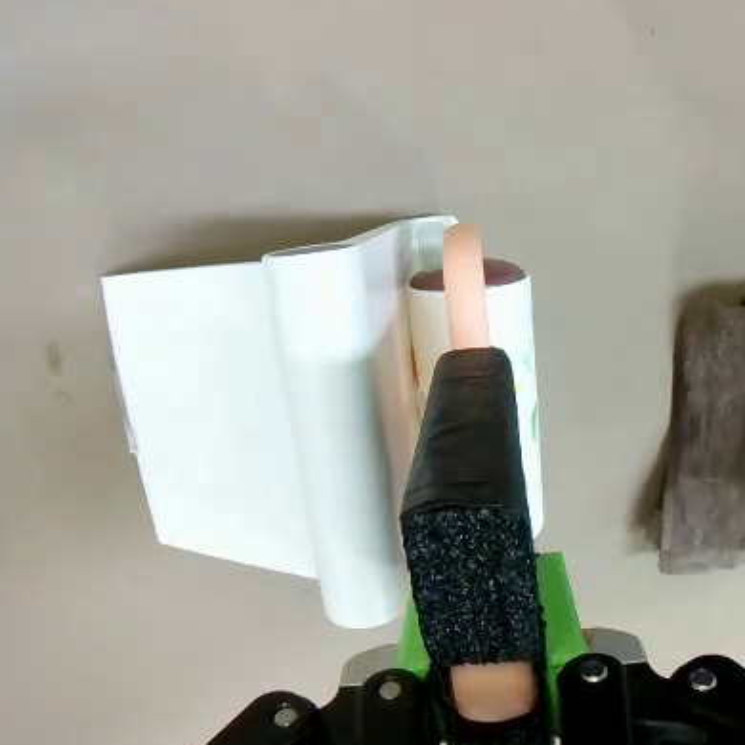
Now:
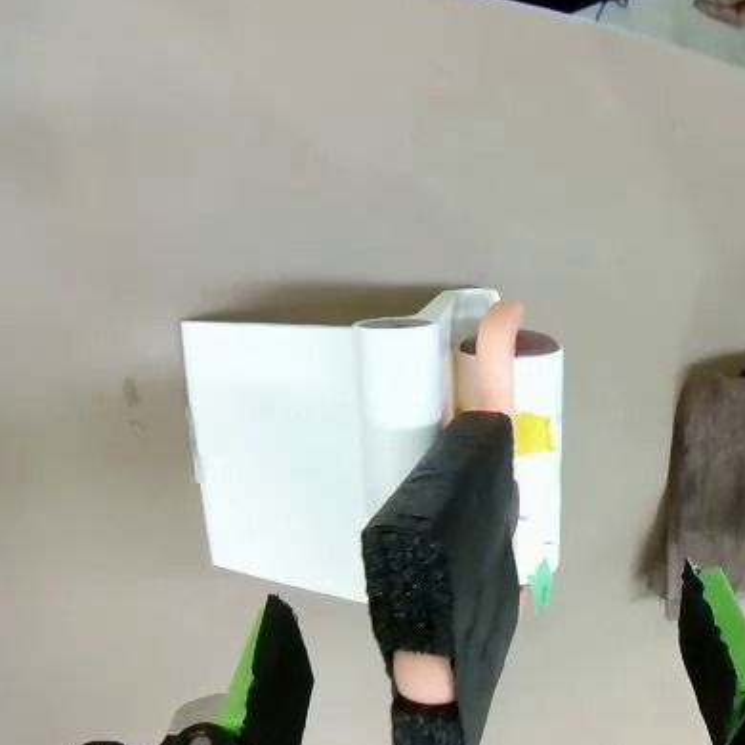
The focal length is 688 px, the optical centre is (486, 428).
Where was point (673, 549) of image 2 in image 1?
[669, 496]
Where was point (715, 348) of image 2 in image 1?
[712, 275]
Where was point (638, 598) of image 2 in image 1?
[634, 552]
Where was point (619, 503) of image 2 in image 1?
[614, 447]
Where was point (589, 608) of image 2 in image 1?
[586, 563]
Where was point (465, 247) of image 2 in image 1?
[418, 171]
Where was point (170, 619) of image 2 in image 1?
[121, 603]
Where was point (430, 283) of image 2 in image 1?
[382, 213]
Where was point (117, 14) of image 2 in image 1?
out of view
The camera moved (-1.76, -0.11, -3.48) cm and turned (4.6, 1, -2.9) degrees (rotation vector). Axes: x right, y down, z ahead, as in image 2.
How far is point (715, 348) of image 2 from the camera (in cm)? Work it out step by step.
Match in image 1: (712, 275)
Lens distortion: too large to triangulate
Depth by eye ≈ 41.0 cm
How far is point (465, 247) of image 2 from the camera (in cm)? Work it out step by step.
Match in image 1: (418, 171)
Lens distortion: too large to triangulate
Depth by eye ≈ 30.6 cm
